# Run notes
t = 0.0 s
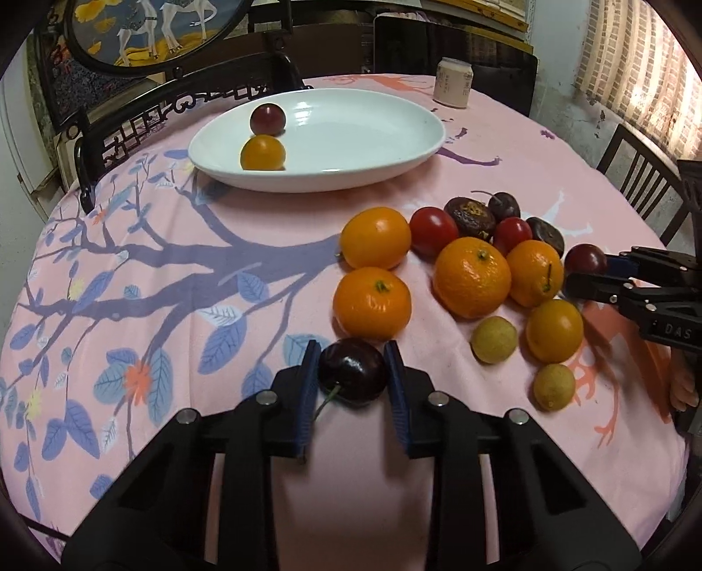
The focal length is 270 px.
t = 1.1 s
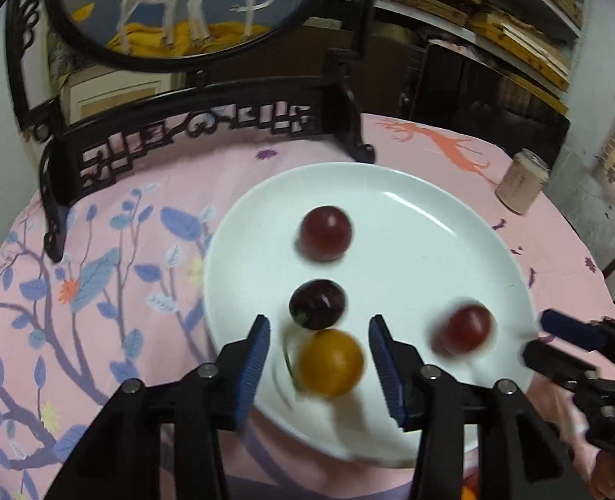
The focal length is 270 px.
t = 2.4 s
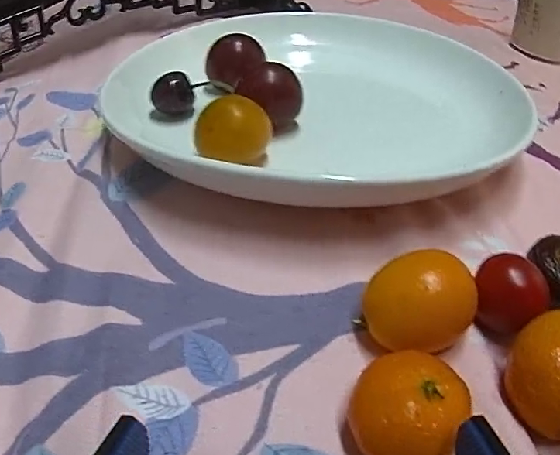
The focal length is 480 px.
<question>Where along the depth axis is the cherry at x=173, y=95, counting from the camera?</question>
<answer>About 10.2 in.</answer>
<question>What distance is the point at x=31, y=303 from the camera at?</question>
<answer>About 7.1 in.</answer>
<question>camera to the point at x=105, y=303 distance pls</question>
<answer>About 7.1 in.</answer>
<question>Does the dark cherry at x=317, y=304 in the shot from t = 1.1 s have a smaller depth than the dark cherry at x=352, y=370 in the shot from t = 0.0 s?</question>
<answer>No.</answer>
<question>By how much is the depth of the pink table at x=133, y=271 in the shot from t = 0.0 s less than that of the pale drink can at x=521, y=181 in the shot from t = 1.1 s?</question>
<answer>5.0 in.</answer>
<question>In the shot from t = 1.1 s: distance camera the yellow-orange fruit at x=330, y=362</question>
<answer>About 4.7 in.</answer>
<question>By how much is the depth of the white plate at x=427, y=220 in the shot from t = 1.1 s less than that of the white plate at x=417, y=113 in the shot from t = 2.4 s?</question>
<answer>1.8 in.</answer>
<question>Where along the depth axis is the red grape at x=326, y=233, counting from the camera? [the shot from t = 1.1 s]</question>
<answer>About 7.2 in.</answer>
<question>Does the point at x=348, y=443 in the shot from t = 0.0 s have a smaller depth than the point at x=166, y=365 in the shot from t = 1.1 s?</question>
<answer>Yes.</answer>
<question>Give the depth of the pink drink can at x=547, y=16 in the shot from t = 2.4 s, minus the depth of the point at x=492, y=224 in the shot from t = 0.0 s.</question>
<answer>8.8 in.</answer>
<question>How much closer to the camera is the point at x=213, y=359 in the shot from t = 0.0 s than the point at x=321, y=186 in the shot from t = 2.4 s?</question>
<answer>2.2 in.</answer>
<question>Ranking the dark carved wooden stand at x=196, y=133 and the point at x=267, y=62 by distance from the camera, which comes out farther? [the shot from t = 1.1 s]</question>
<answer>The point at x=267, y=62.</answer>
